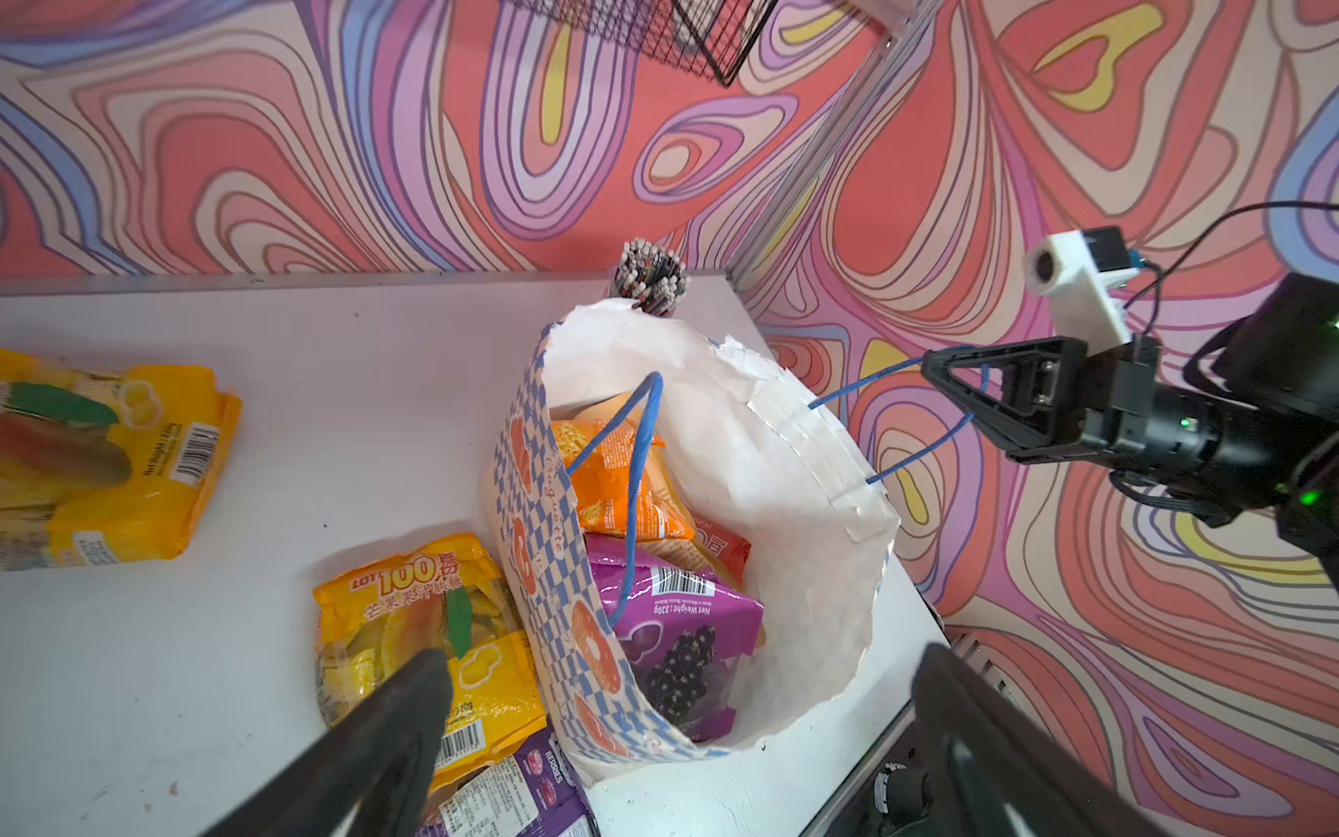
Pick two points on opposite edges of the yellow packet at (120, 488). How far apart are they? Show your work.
True size ≈ 13.1 cm
Edges: (120, 372), (120, 562)
Size in pixels = 562 - 372 = 190 px
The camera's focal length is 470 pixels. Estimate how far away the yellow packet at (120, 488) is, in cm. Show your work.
Distance from the camera = focal length · true size / size in pixels = 470 · 13.1 / 190 = 32.4 cm
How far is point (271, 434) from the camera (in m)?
0.437
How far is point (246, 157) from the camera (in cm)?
44.1
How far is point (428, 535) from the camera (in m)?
0.454
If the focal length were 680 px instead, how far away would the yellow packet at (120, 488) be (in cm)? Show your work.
Distance from the camera = focal length · true size / size in pixels = 680 · 13.1 / 190 = 46.9 cm
